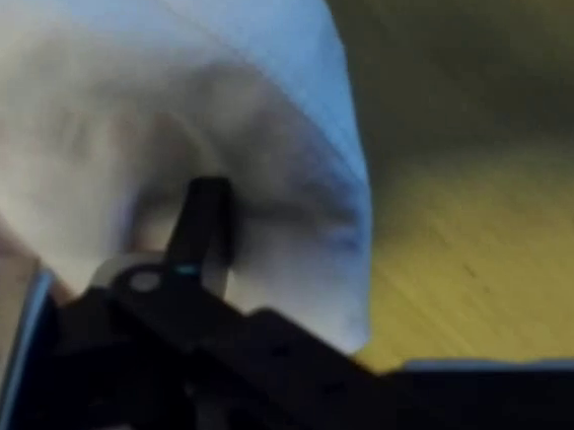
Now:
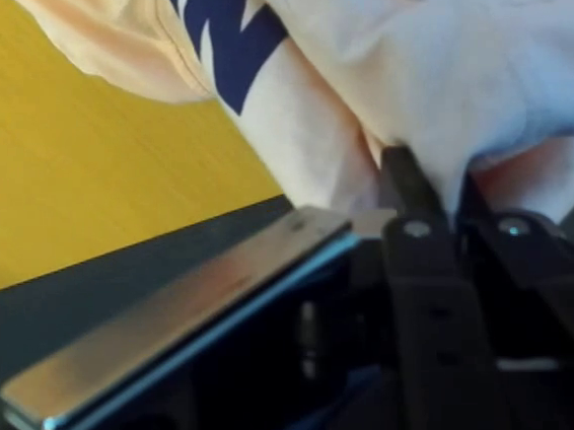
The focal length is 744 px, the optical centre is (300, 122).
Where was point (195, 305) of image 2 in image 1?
on the gripper
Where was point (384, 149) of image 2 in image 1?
moved
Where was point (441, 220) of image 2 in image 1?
on the gripper
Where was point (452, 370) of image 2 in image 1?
on the gripper
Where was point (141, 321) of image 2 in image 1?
on the gripper
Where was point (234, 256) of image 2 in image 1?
on the gripper
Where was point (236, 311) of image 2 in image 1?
on the gripper
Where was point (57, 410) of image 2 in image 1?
on the gripper
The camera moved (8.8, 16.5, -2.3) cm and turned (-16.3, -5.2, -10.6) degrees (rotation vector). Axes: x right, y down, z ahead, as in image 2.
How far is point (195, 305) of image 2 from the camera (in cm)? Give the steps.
Match in image 1: it moves with the camera, so can't triangulate
Depth by eye ≈ 10.6 cm
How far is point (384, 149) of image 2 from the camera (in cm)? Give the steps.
Match in image 1: it moved, so can't triangulate
Depth by eye ≈ 16.4 cm
